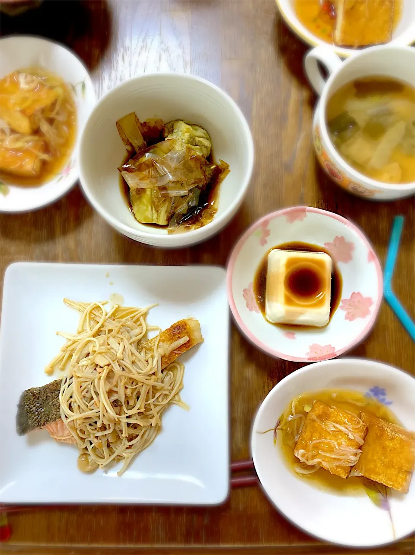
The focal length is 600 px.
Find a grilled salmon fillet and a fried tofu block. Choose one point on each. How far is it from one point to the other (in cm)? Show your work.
Grilled salmon fillet: at (48, 394), depth ≈ 49.2 cm
Fried tofu block: at (330, 439), depth ≈ 47.5 cm
Difference in the image plane ≈ 22.9 cm
Depth difference = 49.2 - 47.5 = 1.7 cm
Total distance = √(difference in the image plane² + depth difference²) = √(22.9² + 1.7²) = 23.0 cm
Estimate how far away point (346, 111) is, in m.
0.47
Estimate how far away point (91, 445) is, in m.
0.48
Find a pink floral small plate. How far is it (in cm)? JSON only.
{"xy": [348, 265], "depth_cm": 49.1}
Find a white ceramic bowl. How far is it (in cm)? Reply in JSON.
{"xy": [167, 108], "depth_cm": 46.7}
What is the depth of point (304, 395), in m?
0.49
